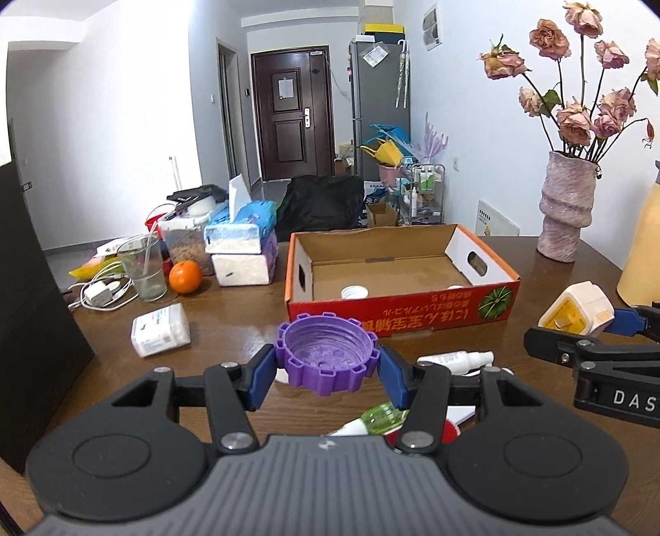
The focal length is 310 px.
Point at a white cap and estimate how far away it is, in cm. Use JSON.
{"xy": [356, 426], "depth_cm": 26.2}
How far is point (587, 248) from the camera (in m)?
0.616
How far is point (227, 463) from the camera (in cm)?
5.0
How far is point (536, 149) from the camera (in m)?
0.927
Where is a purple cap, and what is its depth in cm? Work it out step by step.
Pixel: (326, 354)
Edges: (277, 340), (375, 367)
Size in pixels = √((375 − 277)² + (367 − 340)²) = 102 px
Real size ≈ 4.9 cm
Depth = focal length × real size ÷ size in pixels = 310 × 4.9 ÷ 102 = 14.9 cm
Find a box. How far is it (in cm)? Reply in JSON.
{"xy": [408, 269], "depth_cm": 56.3}
